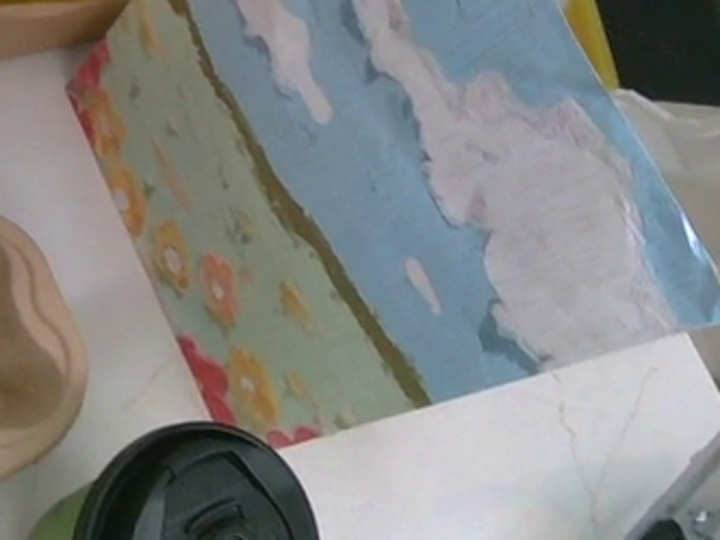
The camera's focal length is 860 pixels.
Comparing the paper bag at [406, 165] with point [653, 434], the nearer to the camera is the paper bag at [406, 165].
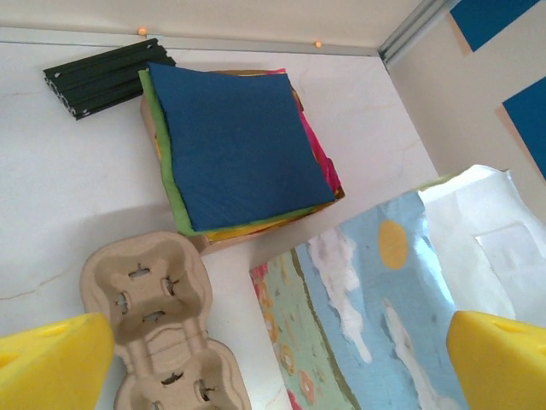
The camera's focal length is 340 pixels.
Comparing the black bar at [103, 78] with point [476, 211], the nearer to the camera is point [476, 211].
